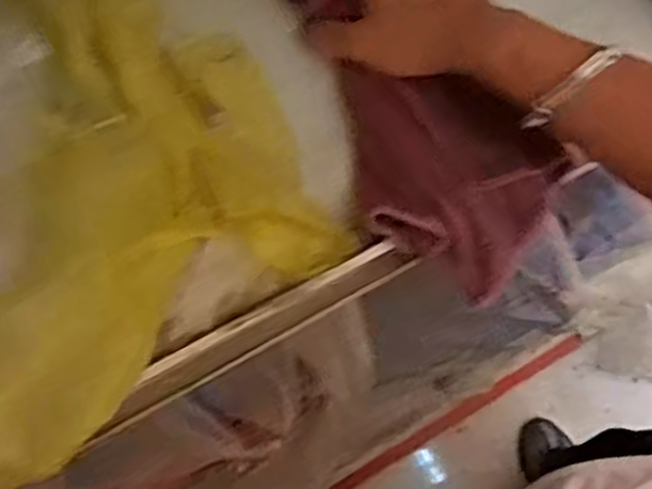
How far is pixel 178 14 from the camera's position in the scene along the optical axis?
0.483m

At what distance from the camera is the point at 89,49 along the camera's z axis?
41.4 cm

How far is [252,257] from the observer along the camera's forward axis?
1.440 feet

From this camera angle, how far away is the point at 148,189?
42.0 centimetres

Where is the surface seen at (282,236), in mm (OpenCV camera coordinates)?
(-24, -5, 441)

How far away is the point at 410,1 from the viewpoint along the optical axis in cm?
42.2

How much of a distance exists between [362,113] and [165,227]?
128 millimetres

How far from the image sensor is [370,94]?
44.6 cm

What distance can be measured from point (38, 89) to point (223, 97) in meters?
0.111

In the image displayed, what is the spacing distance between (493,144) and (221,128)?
156mm

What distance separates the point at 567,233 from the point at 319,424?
0.307m

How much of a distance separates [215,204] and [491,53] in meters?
0.172

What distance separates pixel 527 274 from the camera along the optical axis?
709 millimetres

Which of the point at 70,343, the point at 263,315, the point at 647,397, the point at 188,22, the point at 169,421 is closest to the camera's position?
the point at 70,343

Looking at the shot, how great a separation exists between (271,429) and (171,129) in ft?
1.125

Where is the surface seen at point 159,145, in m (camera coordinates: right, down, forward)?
(-0.090, -0.055, 0.432)

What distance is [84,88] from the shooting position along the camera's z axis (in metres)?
0.407

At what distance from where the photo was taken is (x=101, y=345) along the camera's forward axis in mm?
381

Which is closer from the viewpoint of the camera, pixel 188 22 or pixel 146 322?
pixel 146 322

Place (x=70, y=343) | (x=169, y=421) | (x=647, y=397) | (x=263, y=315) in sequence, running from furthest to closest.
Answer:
(x=647, y=397), (x=169, y=421), (x=263, y=315), (x=70, y=343)

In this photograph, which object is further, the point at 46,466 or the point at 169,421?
the point at 169,421

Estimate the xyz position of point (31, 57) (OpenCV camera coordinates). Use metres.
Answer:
(-0.139, -0.090, 0.377)
